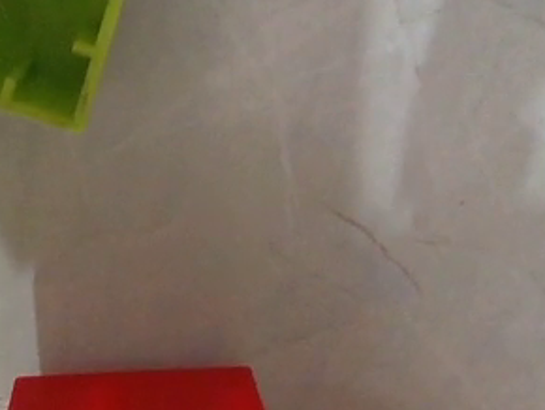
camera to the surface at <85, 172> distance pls 92 mm.
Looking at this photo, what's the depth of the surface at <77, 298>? 97 mm.
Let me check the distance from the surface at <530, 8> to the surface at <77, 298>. 69 mm.
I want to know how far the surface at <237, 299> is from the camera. 102 mm.
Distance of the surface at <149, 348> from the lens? 102 mm.
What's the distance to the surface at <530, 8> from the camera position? 97 mm.
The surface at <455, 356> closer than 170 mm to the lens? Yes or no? Yes.
